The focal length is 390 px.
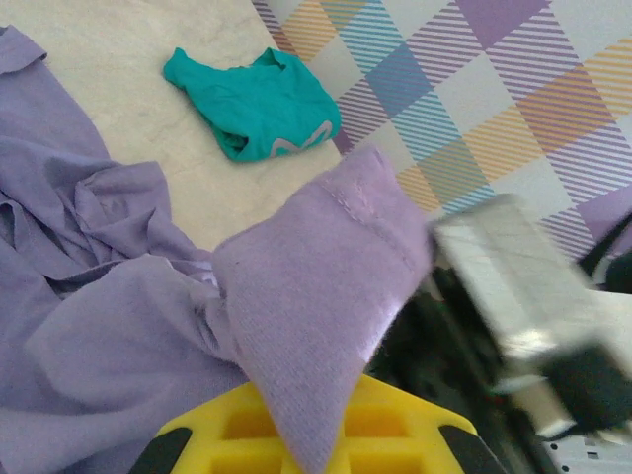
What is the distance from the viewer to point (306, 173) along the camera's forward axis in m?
0.580

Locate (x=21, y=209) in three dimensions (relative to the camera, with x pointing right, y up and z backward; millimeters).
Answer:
(-215, 21, -285)

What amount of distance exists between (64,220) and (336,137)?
1.744 feet

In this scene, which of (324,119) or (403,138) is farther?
(403,138)

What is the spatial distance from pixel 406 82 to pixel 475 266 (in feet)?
2.008

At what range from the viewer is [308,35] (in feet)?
2.294

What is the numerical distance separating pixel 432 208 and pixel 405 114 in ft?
0.559

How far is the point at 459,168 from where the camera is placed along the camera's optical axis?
63.6cm

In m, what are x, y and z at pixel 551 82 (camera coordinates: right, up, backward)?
(0.332, 0.214, -0.528)

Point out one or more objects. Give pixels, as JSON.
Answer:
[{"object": "stitched hem", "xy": [367, 197]}]

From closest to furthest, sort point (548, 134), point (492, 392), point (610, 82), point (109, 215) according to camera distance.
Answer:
point (492, 392) → point (109, 215) → point (610, 82) → point (548, 134)

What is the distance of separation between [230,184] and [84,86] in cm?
18.0

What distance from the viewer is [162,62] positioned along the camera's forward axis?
1.558ft

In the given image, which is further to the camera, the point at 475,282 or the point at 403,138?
the point at 403,138

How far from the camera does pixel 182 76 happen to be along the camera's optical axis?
46.3 centimetres

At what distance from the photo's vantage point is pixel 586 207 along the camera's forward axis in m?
0.557

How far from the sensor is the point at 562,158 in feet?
1.810

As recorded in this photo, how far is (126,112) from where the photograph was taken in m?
0.415
